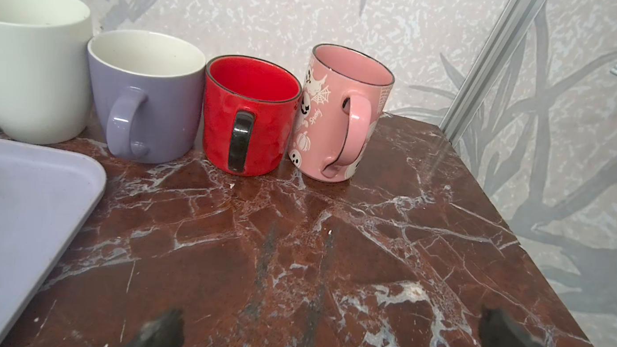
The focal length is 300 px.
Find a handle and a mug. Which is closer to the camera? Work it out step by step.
Handle: pixel (127, 150), depth ≈ 21.9 cm
Mug: pixel (349, 81), depth ≈ 26.2 cm
Depths: 21.9 < 26.2
Closer to the camera: handle
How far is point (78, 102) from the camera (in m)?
0.250
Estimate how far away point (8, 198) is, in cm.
20.8
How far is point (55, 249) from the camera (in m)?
0.181
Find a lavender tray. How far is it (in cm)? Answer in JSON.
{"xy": [6, 198], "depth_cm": 20.7}
